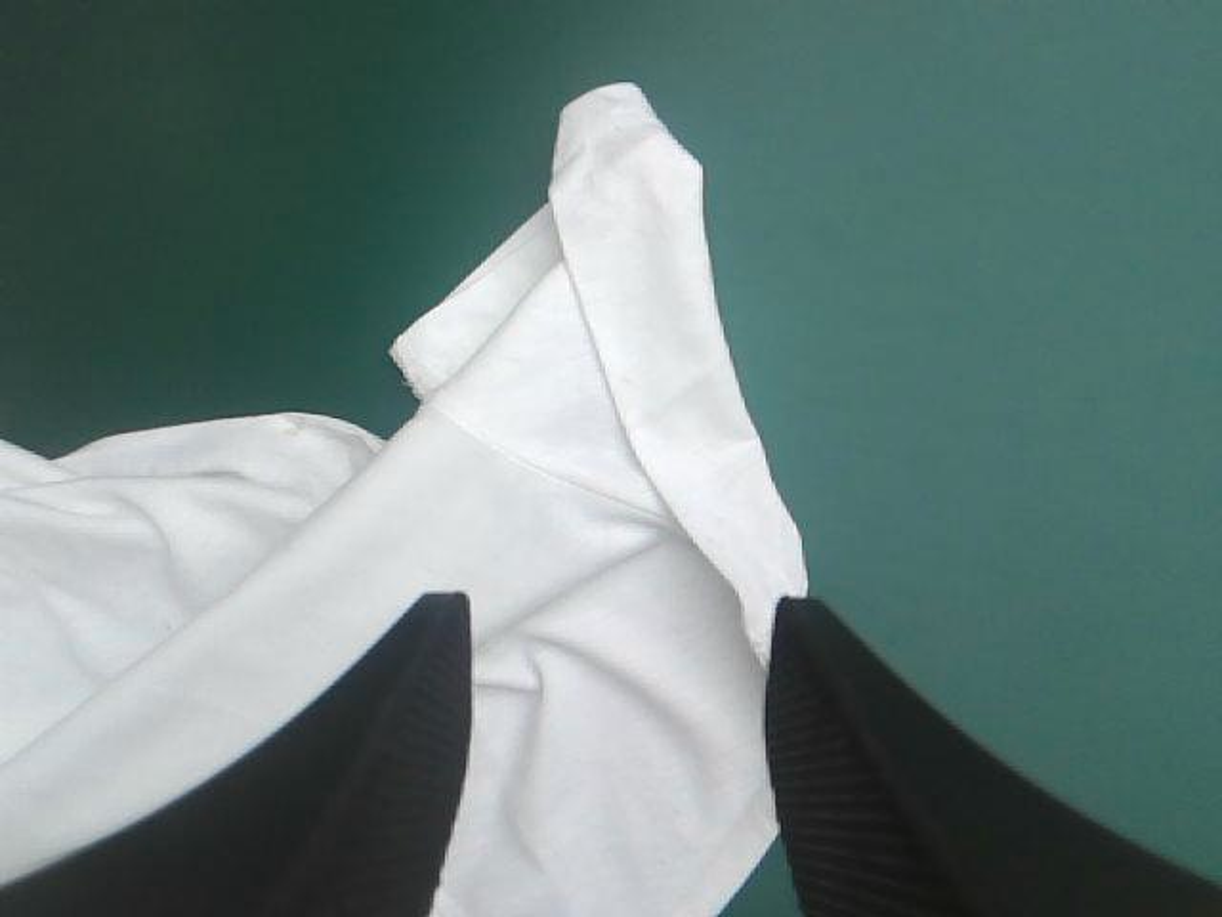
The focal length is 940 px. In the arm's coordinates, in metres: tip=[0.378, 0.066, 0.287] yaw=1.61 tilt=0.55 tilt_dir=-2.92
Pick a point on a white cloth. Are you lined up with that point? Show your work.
White cloth: pixel (575, 478)
Spot straight below the gripper: (672, 612)
Error right in the picture: about -0.034 m
Error up in the picture: about 0.046 m
Picture right, in the arm's axes = (cos(yaw), sin(yaw)) = (cos(1.61), sin(1.61)) = (-0.039, 0.999)
Picture up, in the arm's axes = (-sin(yaw), cos(yaw)) = (-0.999, -0.039)
Move = error right * picture right + error up * picture up = -0.034 * (-0.039, 0.999) + 0.046 * (-0.999, -0.039) = (-0.045, -0.036) m
Target = tip + move = (0.378, 0.066) + (-0.045, -0.036) = (0.333, 0.030) m
Length of the move = sqrt((-0.045)^2 + (-0.036)^2) = 0.058 m
Lined up (within 0.02 m)? 0.058 >= 0.02, so no
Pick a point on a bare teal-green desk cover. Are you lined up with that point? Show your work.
Bare teal-green desk cover: pixel (965, 195)
Spot straight below the gripper: (672, 612)
Error right in the picture: about 0.103 m
Error up in the picture: about 0.148 m
Picture right, in the arm's axes = (cos(yaw), sin(yaw)) = (cos(1.61), sin(1.61)) = (-0.039, 0.999)
Picture up, in the arm's axes = (-sin(yaw), cos(yaw)) = (-0.999, -0.039)
Move = error right * picture right + error up * picture up = 0.103 * (-0.039, 0.999) + 0.148 * (-0.999, -0.039) = (-0.152, 0.097) m
Target = tip + move = (0.378, 0.066) + (-0.152, 0.097) = (0.226, 0.163) m
Length of the move = sqrt((-0.152)^2 + 0.097^2) = 0.180 m
Lined up (within 0.02 m)? 0.180 >= 0.02, so no
